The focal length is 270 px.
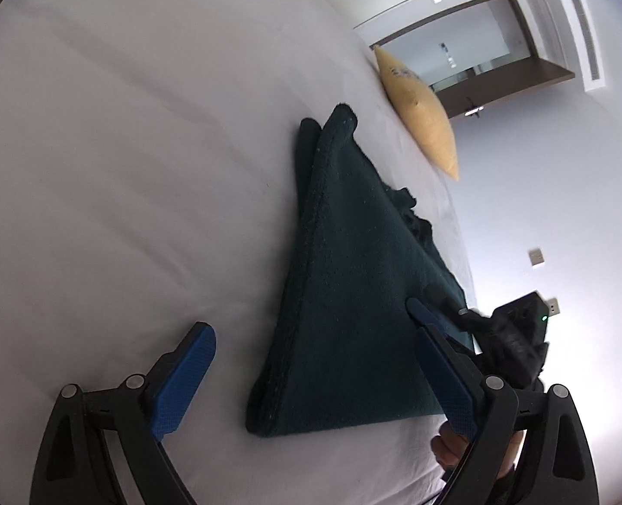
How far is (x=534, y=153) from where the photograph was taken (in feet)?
4.991

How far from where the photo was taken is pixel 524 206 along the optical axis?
4.939ft

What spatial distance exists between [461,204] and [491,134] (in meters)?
0.825

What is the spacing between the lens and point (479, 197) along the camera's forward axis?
1780 millimetres

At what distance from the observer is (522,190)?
154.2 cm

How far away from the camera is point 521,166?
1587mm

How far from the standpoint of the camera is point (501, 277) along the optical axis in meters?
1.495

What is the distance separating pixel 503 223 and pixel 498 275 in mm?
410

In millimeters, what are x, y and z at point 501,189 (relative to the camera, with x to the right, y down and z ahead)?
(1513, -511, 1671)

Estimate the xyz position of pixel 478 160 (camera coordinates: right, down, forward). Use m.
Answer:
(1.452, -0.813, 1.871)

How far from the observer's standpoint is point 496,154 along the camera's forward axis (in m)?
1.771

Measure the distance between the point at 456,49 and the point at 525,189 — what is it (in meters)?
2.442

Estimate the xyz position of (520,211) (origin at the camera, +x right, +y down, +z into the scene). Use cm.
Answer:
(157.3, -31.4, 151.9)

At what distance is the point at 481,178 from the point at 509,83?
3.872ft

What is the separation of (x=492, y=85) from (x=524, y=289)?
6.567 feet

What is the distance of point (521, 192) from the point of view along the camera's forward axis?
1.545 m

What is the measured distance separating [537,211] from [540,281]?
53.9 centimetres

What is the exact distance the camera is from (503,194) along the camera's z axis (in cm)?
164.8
